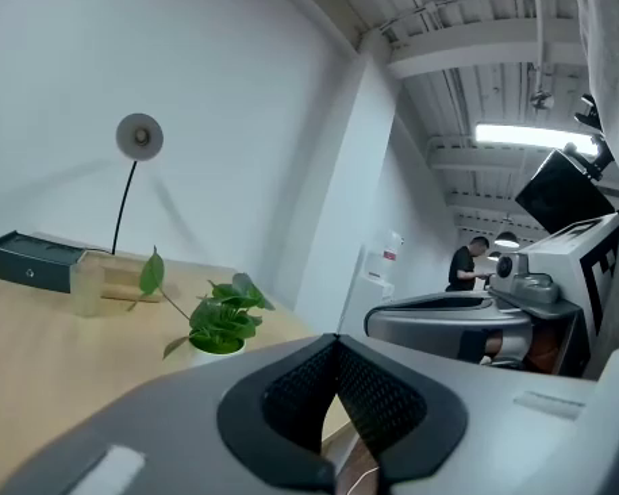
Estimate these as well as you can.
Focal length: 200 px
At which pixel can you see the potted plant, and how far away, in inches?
column 218, row 318, 11 inches
